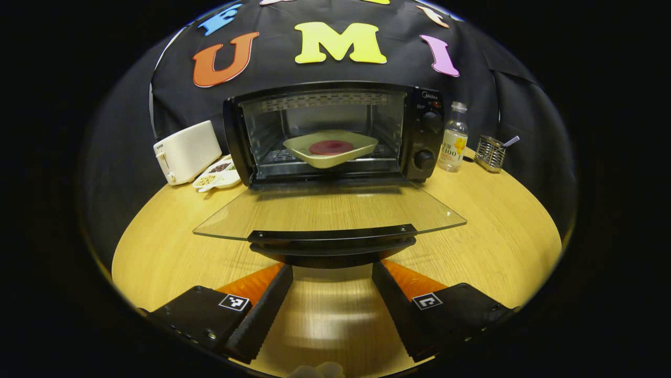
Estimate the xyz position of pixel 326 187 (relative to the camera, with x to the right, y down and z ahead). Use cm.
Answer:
(-1.4, -0.9, 28.3)

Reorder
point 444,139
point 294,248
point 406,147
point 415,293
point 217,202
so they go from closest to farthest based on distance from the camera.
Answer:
point 415,293
point 294,248
point 406,147
point 217,202
point 444,139

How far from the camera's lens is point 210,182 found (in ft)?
0.970

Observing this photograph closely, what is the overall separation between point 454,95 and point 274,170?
76.0 cm

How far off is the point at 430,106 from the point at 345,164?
6.43 inches

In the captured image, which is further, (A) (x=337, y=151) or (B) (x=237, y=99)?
(A) (x=337, y=151)

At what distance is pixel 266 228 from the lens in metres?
0.207

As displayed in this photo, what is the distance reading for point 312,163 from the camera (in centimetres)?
23.6

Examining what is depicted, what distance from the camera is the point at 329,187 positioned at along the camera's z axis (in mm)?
283

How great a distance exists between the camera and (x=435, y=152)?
220 millimetres

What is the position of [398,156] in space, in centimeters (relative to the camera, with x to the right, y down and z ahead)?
(10.1, -6.3, 24.5)

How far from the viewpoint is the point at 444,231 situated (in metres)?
0.184

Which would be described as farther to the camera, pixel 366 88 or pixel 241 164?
pixel 241 164

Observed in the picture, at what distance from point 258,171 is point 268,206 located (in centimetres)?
6.8

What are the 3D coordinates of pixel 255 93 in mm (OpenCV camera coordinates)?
(-104, -147, 167)

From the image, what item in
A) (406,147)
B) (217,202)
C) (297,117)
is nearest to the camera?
(406,147)

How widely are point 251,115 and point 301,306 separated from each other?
28.8 cm

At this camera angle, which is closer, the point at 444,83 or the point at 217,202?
the point at 217,202

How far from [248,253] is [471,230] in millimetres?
301

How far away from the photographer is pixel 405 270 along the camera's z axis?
11.3 centimetres

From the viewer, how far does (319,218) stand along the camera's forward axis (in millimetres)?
221

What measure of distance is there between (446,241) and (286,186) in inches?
9.69

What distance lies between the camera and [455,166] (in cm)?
29.8
